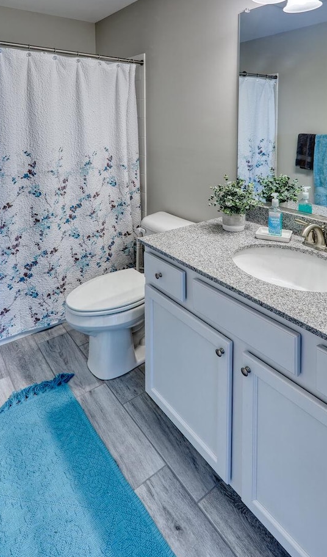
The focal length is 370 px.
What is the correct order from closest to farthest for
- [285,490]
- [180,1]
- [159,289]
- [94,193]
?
[285,490] < [159,289] < [180,1] < [94,193]

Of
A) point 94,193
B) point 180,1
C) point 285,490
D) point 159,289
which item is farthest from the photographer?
point 94,193

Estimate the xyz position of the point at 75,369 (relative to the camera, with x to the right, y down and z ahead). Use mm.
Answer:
(-508, 525, 2133)

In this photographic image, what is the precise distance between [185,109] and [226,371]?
1526 millimetres

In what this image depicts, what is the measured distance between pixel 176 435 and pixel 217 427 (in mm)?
428

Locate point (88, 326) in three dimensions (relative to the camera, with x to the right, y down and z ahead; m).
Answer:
(-0.38, 0.24, 1.88)

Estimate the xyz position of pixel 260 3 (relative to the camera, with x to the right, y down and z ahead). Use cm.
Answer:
(41, -116, 152)

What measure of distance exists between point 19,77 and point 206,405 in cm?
192

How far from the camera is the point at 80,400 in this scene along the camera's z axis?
190 centimetres

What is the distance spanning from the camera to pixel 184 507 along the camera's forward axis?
54.7 inches

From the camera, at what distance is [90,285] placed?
2.06m

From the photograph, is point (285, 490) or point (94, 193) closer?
point (285, 490)

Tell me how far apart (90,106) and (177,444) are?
1970 mm

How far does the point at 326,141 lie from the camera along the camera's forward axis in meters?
1.40

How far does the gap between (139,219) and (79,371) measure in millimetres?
1144

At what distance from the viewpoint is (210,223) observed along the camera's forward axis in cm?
177

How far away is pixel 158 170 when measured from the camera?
241 centimetres

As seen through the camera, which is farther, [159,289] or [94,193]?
[94,193]

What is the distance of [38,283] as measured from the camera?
7.77 feet

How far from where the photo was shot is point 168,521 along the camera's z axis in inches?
52.8

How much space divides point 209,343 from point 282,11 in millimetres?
1356

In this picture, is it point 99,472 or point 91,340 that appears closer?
point 99,472

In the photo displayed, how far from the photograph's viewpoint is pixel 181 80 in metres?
2.04
